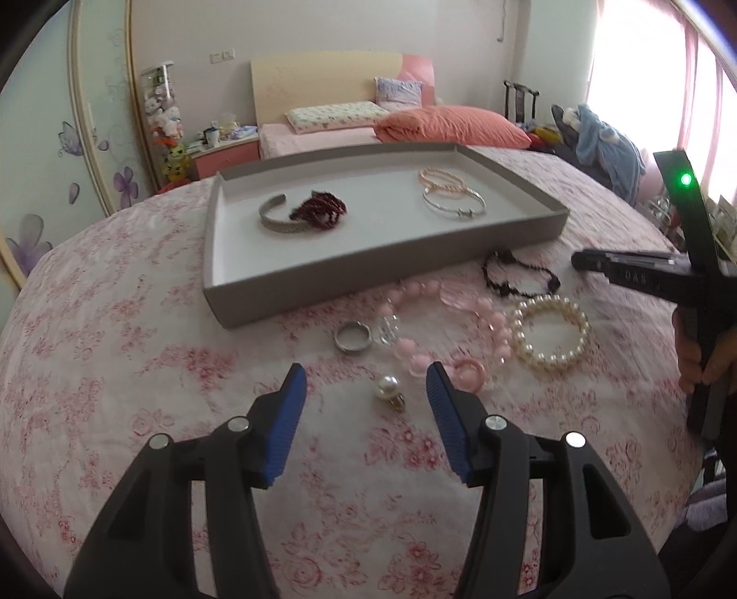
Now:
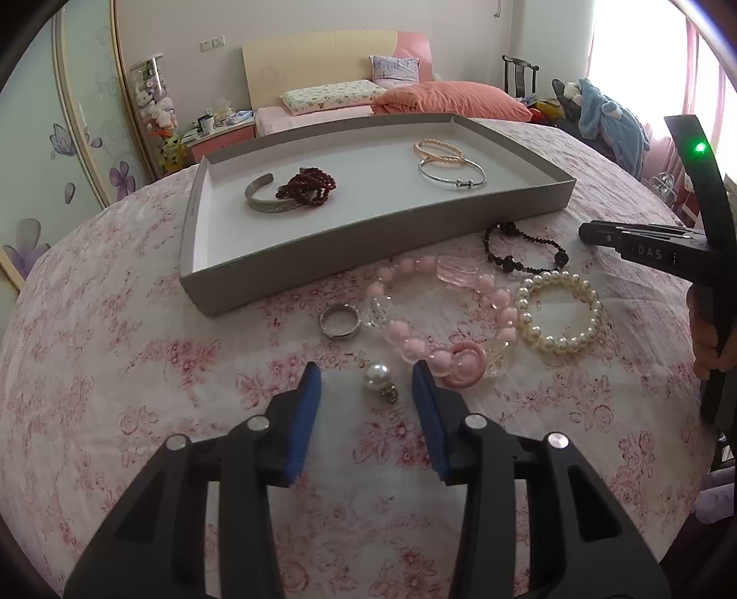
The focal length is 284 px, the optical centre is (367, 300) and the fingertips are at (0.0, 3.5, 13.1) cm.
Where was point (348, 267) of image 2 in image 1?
[359, 288]
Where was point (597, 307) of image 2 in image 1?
[586, 328]
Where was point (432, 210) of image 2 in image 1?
[436, 238]
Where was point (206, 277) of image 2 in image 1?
[227, 291]
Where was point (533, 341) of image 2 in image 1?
[526, 358]
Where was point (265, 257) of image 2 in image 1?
[282, 276]
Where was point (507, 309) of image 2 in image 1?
[503, 330]
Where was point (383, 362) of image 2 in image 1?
[392, 374]
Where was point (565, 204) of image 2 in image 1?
[559, 233]
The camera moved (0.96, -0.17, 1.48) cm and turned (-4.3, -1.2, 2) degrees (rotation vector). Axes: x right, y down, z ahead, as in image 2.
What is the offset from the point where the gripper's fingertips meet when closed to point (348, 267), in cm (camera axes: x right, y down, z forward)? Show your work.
Same point in image 1: (359, 288)
Lens distortion: small
With the camera's turn undone = (359, 288) rotated by (4.3, 1.2, -2) degrees = (364, 267)
Parallax in x = 364 - 348 = 16 px
Pixels from centre = 364 - 367 = -3 px
Depth = (focal length · move right - pixels from centre · move ahead) / parallax = (284 · 0.96 - (-3) · 1.48) / 16 = (272.64 - (-4.44)) / 16 = 277.08 / 16 = 17.3 cm
Right of the camera = (x - centre x) · depth / focal length = (348 - 367) · 17.3 / 284 = -1.2 cm
Down from the camera = (y - centre y) · depth / focal length = (267 - 300) · 17.3 / 284 = -2.0 cm
From the fingertips = (right, down, depth) - fingertips = (-1.2, -2.0, 17.3) - (0.0, 3.5, 13.1) = (-1.2, -5.5, 4.2) cm
Between the fingers? no
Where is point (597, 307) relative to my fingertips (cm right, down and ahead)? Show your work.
Same point in image 1: (586, 328)
Lens distortion: too large to triangulate
Depth by eye ≈ 14.1 cm
Right of the camera ≈ 15.1 cm
Down from the camera ≈ 0.5 cm
From the fingertips = (right, down, depth) - fingertips = (15.1, 0.5, 14.1) - (0.0, 3.5, 13.1) = (15.1, -3.0, 1.0) cm
Between the fingers? no
